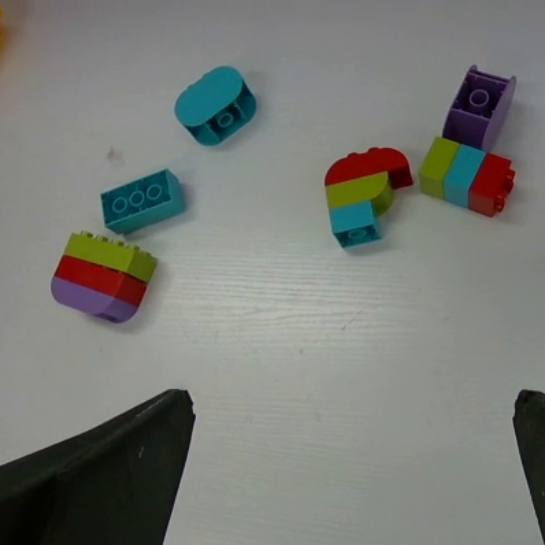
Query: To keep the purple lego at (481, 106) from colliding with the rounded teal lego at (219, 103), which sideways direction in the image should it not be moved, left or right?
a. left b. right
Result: a.
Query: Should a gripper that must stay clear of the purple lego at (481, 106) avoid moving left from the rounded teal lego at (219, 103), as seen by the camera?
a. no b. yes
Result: a.
